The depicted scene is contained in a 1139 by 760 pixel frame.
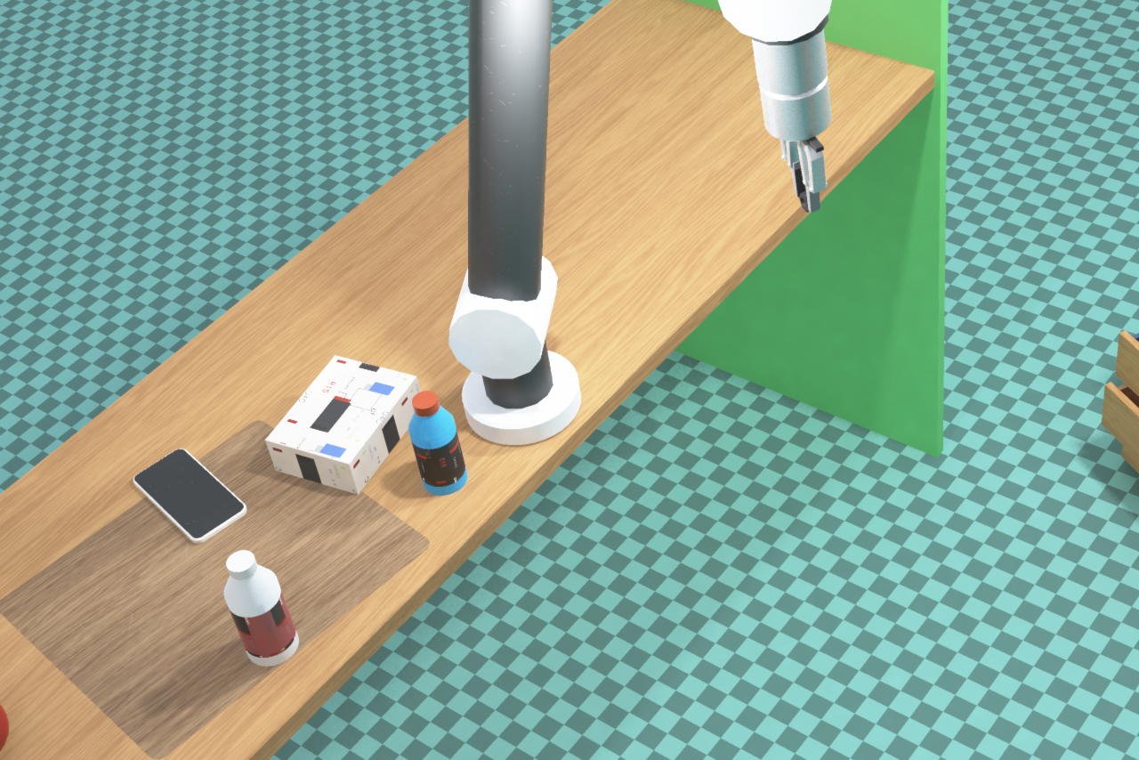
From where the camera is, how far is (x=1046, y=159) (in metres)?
3.714

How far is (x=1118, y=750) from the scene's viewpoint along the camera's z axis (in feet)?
8.695

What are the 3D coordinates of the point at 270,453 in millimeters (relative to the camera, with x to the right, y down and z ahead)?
(-360, 88, 2146)

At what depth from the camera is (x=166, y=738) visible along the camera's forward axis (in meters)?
1.888

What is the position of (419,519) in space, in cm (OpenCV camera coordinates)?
(-17.5, 16.2, 207.5)

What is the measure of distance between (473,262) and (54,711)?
671mm

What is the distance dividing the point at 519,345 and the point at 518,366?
3.2 cm

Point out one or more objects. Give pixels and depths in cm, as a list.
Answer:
- box (344, 424): 213.2 cm
- phone (189, 496): 214.3 cm

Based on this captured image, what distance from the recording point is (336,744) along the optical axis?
285.0 centimetres

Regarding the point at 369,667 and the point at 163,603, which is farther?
the point at 369,667

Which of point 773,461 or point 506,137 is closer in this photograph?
point 506,137

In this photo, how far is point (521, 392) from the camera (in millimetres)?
2122

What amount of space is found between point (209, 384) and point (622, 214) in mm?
605

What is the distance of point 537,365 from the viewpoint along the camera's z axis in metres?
2.110

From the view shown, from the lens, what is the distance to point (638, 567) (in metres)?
3.040

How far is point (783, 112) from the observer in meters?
1.795

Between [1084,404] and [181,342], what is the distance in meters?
1.781
